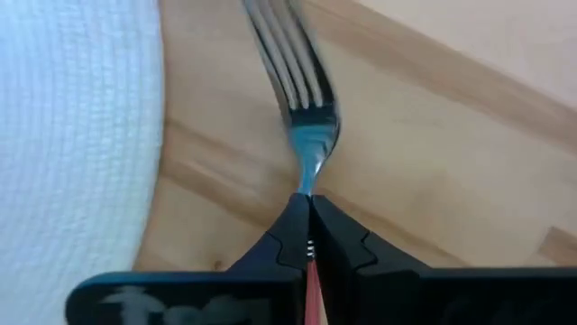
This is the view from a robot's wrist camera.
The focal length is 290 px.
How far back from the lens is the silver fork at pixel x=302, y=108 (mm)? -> 114 millimetres
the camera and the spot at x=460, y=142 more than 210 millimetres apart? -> nope
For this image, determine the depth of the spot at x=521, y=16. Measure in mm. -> 109 millimetres
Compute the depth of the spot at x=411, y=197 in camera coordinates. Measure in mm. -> 114 millimetres
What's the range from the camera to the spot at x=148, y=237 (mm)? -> 123 millimetres
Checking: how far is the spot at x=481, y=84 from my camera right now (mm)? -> 111 millimetres
